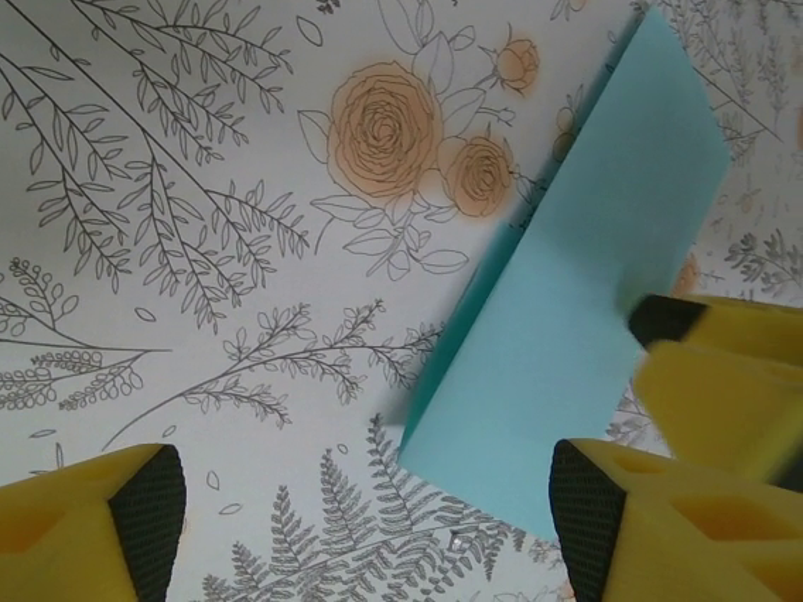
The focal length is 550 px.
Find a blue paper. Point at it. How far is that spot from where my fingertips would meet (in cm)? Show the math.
Where the fingertips would meet: at (366, 465), depth: about 9.4 cm
Blue paper: at (537, 376), depth: about 20.5 cm
Forward = object depth - fingertip depth = 20.5 - 9.4 = 11.1 cm
Right of the fingertips: about 6.6 cm
Down from the fingertips: about 0.8 cm
Distance = sqrt(forward^2 + right^2 + down^2) = sqrt(11.1^2 + 6.6^2 + 0.8^2) = 12.9 cm
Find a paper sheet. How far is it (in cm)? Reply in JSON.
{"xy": [113, 122], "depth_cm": 12.5}
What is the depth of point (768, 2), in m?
0.26
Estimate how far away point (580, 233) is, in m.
0.20
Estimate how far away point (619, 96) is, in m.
0.20
